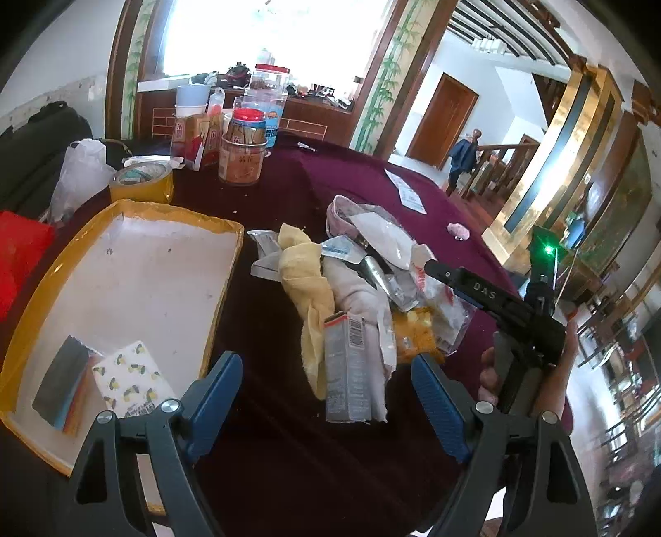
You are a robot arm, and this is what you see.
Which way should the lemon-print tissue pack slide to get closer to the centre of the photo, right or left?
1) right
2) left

1

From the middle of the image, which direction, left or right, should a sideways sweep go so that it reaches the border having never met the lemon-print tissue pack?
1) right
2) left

1

